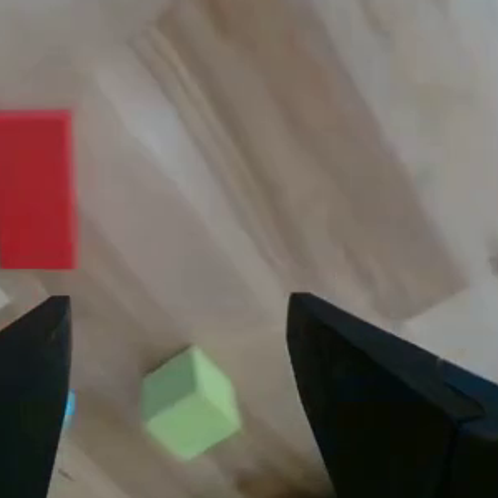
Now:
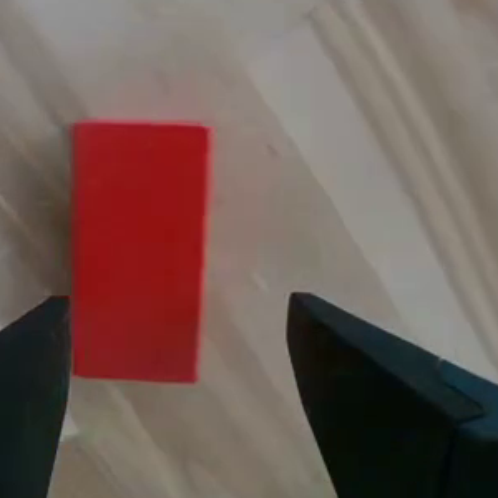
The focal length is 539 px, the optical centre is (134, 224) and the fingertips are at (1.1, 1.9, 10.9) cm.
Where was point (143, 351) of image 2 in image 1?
[38, 249]
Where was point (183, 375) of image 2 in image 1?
[66, 265]
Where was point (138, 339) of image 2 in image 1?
[34, 242]
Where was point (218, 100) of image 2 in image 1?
[77, 93]
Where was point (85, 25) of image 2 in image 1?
out of view
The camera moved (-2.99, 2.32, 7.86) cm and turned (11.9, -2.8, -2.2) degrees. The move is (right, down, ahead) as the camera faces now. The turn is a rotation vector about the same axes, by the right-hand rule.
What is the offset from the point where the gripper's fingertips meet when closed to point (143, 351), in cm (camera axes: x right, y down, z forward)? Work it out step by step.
Same point in image 1: (38, 249)
Lens distortion: small
With the camera's turn undone = (38, 249) rotated by (-11.9, 2.8, 2.2) degrees = (59, 360)
Parallax in x = 59 - 143 = -84 px
Pixels from centre = 59 - 134 = -75 px
Depth = (focal length × move right - pixels from centre × move ahead) / parallax = (539 × (-2.99) - (-75) × 7.86) / (-84) = (-1611.61 - (-589.5)) / (-84) = -1022.11 / (-84) = 12.2 cm
Right of the camera = (x - centre x) × depth / focal length = (143 - 134) × 12.2 / 539 = 0.2 cm
Down from the camera = (y - centre y) × depth / focal length = (351 - 224) × 12.2 / 539 = 2.9 cm
From the fingertips = (right, down, depth) - fingertips = (0.2, 2.9, 12.2) - (1.1, 1.9, 10.9) = (-0.9, 1.0, 1.3) cm
Between the fingers? maybe
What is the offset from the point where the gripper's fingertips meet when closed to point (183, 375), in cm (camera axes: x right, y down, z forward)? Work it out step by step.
Same point in image 1: (66, 265)
Lens distortion: small
With the camera's turn undone = (66, 265) rotated by (-11.9, 2.8, 2.2) degrees = (87, 378)
Parallax in x = 87 - 183 = -96 px
Pixels from centre = 87 - 134 = -47 px
Depth = (focal length × move right - pixels from centre × move ahead) / parallax = (539 × (-2.99) - (-47) × 7.86) / (-96) = (-1611.61 - (-369.42)) / (-96) = -1242.19 / (-96) = 12.9 cm
Right of the camera = (x - centre x) × depth / focal length = (183 - 134) × 12.9 / 539 = 1.2 cm
Down from the camera = (y - centre y) × depth / focal length = (375 - 224) × 12.9 / 539 = 3.6 cm
From the fingertips = (right, down, depth) - fingertips = (1.2, 3.6, 12.9) - (1.1, 1.9, 10.9) = (0.1, 1.7, 2.0) cm
Between the fingers? no
